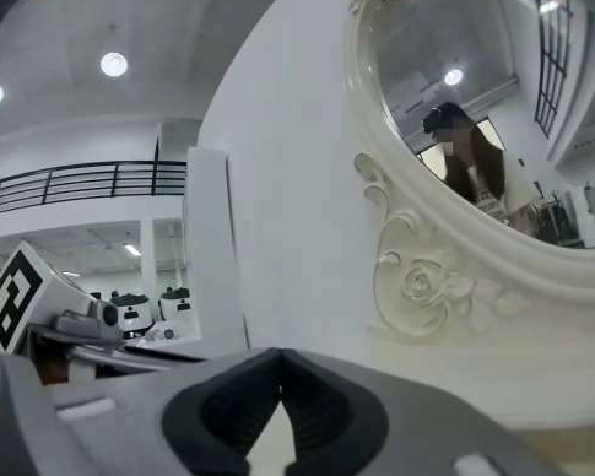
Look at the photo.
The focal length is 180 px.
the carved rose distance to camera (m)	0.213
